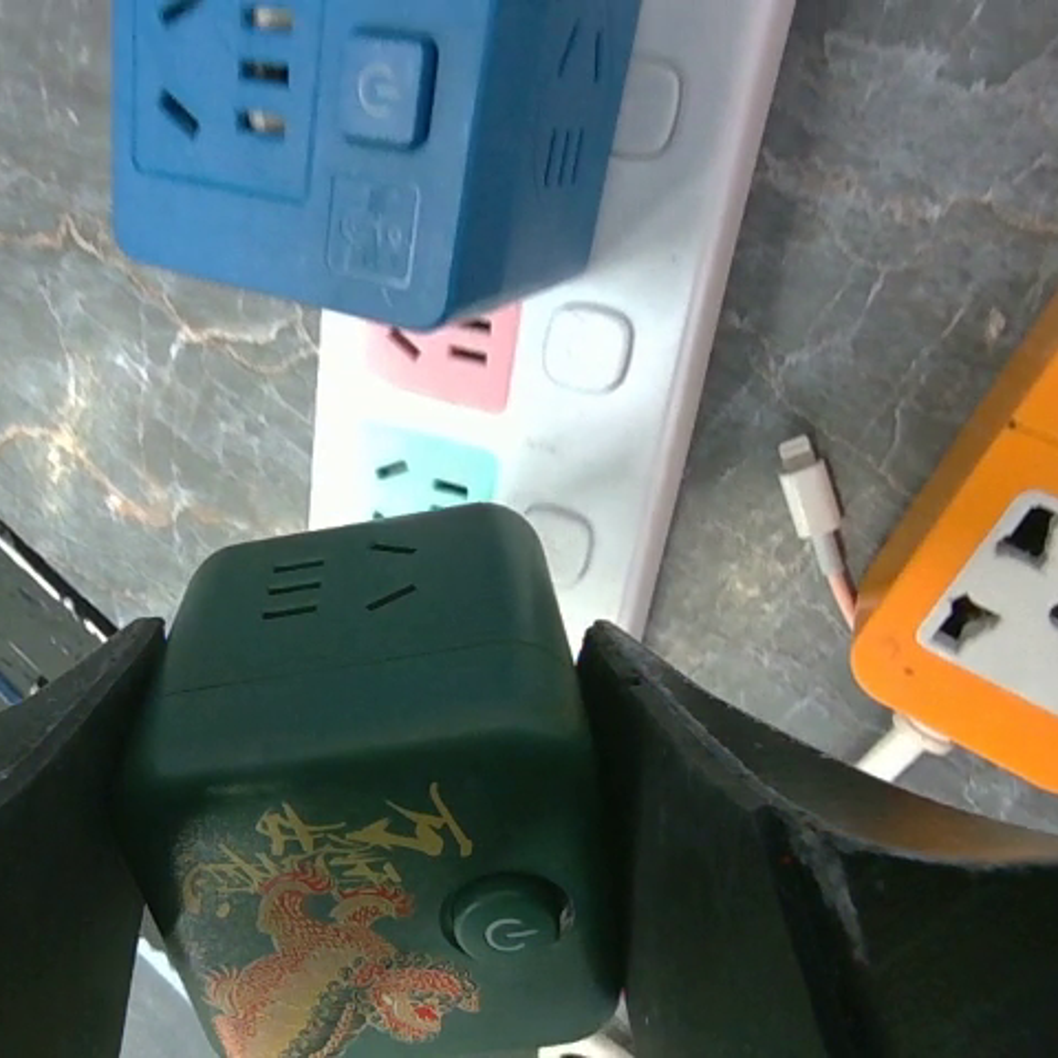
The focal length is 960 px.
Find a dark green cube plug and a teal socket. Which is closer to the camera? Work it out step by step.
Dark green cube plug: at (373, 662), depth: about 11.5 cm
Teal socket: at (433, 474), depth: about 20.5 cm
Depths: 11.5 < 20.5
Answer: dark green cube plug
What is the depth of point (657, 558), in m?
0.21
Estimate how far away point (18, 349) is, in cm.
29.4
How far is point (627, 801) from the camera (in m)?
0.12
